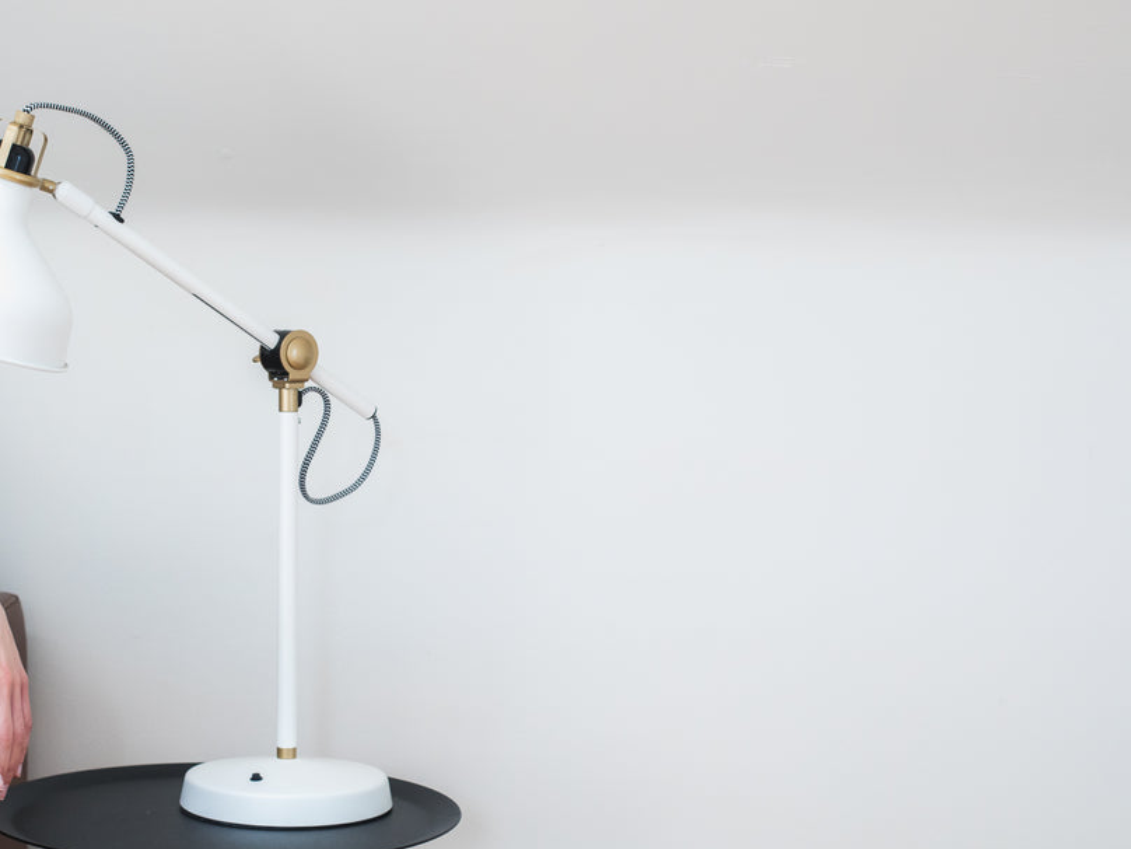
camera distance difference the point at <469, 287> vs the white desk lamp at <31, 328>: 0.56 m
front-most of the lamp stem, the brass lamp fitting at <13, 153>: the brass lamp fitting
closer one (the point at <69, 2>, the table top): the table top
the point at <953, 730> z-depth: 1.66 m
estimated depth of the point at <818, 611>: 1.66 m
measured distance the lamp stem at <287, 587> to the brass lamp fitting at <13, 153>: 0.43 m
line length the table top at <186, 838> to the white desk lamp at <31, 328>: 0.40 m
